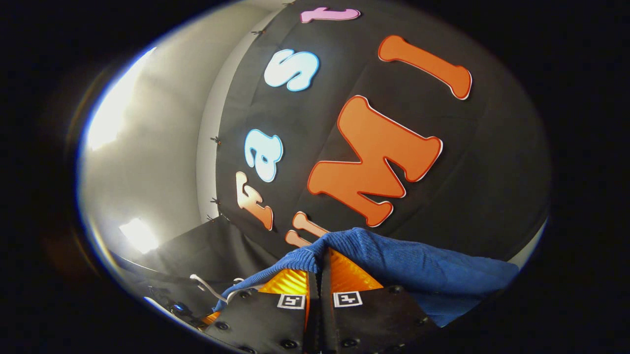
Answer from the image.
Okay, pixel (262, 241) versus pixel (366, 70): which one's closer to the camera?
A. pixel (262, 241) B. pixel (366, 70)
B

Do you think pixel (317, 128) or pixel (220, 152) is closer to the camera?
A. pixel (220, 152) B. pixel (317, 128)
B

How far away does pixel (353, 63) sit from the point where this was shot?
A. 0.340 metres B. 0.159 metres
A

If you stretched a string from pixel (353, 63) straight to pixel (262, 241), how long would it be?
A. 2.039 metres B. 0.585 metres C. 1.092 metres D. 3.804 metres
C

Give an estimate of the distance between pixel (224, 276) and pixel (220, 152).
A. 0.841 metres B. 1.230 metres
A

